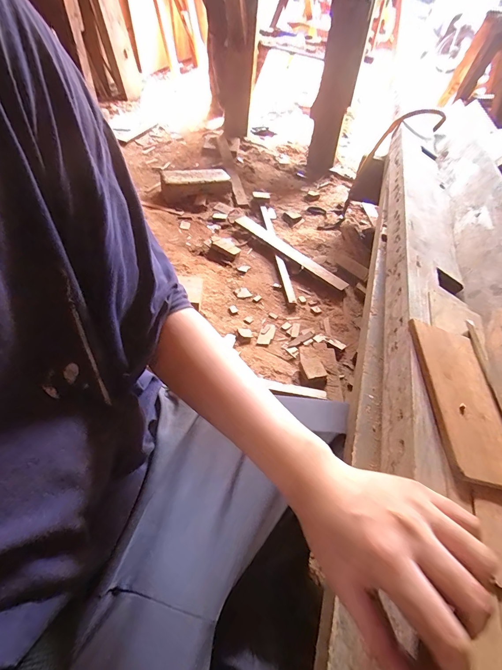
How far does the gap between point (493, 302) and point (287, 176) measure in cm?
128.8

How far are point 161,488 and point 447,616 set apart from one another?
30.4cm

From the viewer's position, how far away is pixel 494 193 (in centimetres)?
70.2

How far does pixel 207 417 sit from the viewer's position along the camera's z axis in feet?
1.11

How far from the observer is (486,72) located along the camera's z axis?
1948 mm

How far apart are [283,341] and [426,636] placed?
73.1 cm

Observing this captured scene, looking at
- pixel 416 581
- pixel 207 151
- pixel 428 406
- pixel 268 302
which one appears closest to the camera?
pixel 416 581

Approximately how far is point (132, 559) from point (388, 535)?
11.16 inches

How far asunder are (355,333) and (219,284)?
436 mm

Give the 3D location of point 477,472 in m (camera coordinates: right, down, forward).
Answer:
(0.237, 0.143, 0.348)

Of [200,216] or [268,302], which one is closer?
[268,302]

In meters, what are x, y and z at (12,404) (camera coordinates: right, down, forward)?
(-0.184, 0.054, 0.257)

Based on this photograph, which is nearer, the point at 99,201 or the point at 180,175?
the point at 99,201

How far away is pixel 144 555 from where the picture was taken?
0.36m

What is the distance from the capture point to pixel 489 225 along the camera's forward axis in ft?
2.20

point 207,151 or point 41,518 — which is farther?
point 207,151

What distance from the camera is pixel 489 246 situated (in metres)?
0.63

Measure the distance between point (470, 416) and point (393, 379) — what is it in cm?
9.3

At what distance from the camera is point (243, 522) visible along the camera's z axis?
15.44 inches

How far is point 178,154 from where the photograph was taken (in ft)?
5.75

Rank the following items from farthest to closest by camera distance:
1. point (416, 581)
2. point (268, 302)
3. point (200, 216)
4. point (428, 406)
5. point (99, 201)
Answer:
point (200, 216)
point (268, 302)
point (428, 406)
point (99, 201)
point (416, 581)

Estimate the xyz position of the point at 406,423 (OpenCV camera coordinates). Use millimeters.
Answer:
(175, 101, 376)

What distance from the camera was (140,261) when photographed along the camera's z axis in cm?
32.6
